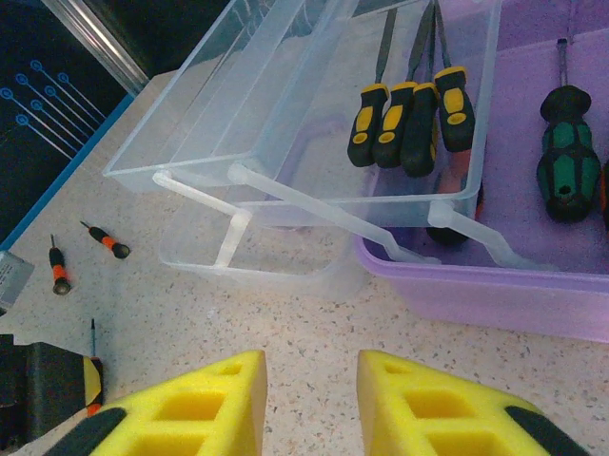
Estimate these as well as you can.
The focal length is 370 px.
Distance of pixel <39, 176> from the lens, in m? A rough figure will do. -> 0.65 m
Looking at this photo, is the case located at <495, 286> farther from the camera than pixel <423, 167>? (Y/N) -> N
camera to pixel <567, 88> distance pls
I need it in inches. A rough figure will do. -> 9 in
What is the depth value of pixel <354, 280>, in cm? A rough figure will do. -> 24 cm
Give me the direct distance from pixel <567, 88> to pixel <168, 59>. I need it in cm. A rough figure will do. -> 68 cm
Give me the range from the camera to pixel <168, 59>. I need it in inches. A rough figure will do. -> 28 in
